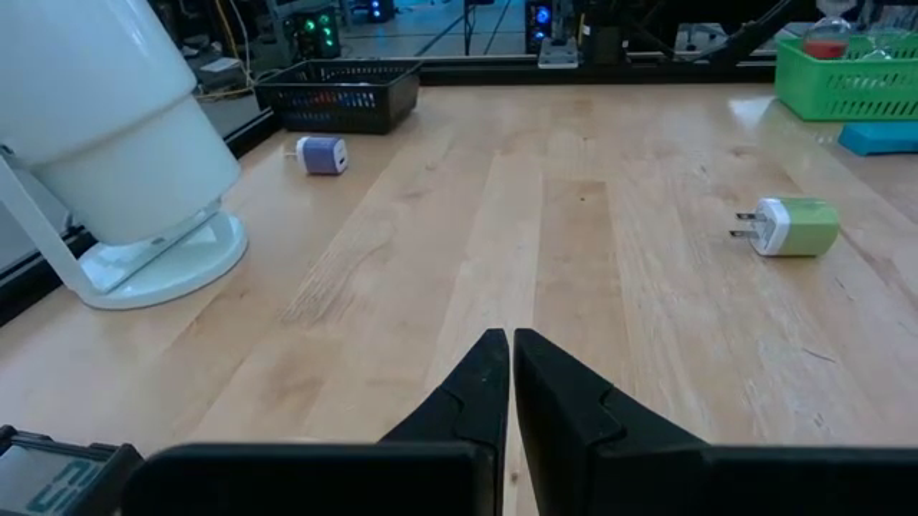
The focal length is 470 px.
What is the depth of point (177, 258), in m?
0.29
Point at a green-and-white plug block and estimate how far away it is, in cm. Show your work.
Pixel: (792, 230)
Edges: (784, 198), (784, 255)
Span in the image = 255 - 198 = 57 px
Actual span ≈ 3.2 cm
Depth = focal length * actual span / span in the image = 470 * 3.2 / 57 = 26.4 cm
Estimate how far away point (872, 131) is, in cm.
37.5
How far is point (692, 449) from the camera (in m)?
0.04
